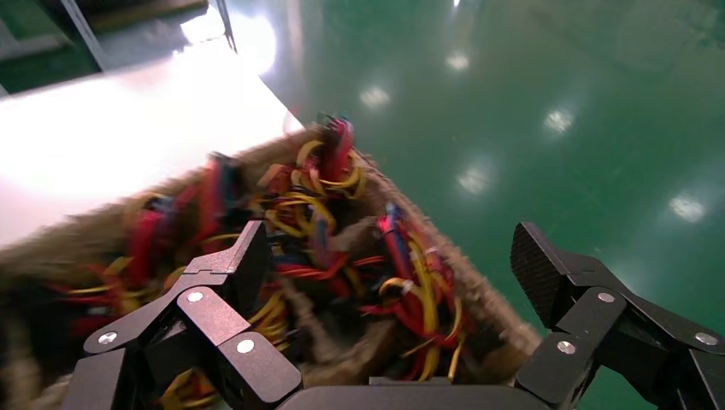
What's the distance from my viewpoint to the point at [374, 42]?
2011 millimeters.
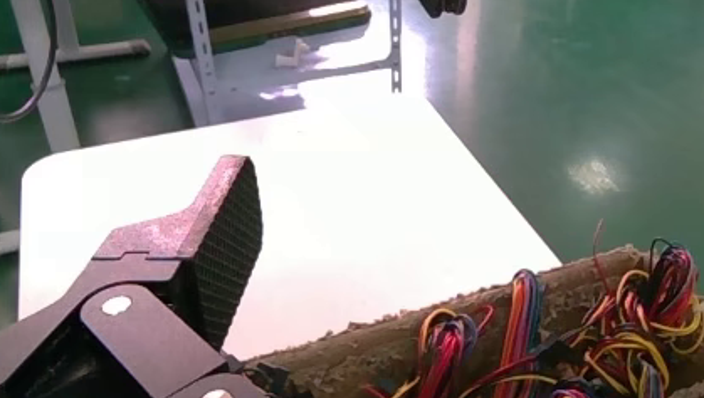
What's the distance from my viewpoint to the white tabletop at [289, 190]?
935 millimeters.
